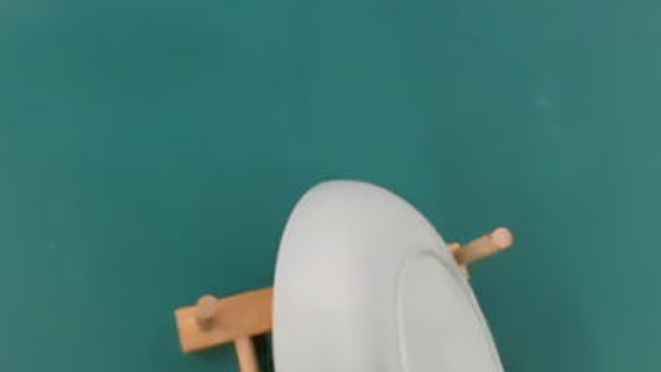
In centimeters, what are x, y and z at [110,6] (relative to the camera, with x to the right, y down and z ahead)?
(-12.3, -10.0, 46.3)

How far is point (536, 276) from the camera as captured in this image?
18.31 inches

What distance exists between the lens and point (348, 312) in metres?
0.289

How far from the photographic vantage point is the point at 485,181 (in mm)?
474

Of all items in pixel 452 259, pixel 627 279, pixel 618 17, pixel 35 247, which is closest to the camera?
pixel 452 259

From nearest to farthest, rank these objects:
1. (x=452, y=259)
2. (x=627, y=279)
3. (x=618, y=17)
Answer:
(x=452, y=259) → (x=627, y=279) → (x=618, y=17)

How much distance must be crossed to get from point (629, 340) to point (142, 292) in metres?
0.271

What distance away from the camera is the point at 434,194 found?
46.7 cm

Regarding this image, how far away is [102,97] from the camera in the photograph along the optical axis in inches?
17.72

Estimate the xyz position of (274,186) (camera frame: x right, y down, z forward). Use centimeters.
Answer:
(-3.1, 0.1, 45.3)

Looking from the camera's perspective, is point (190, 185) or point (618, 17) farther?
point (618, 17)

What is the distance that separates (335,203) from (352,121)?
152mm

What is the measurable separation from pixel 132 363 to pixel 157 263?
0.052m

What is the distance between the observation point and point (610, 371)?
45.9cm

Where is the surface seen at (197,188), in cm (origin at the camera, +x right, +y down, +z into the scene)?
(-7.2, 0.1, 44.6)

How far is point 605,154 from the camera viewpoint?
49.0 centimetres

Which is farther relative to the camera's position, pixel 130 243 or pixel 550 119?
pixel 550 119

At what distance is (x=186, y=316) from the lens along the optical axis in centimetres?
40.0

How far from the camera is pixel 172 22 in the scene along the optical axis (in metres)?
0.466

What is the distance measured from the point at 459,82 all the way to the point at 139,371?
0.242 metres

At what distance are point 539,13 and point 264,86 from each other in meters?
0.178

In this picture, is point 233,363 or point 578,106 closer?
point 233,363

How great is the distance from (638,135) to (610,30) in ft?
0.227
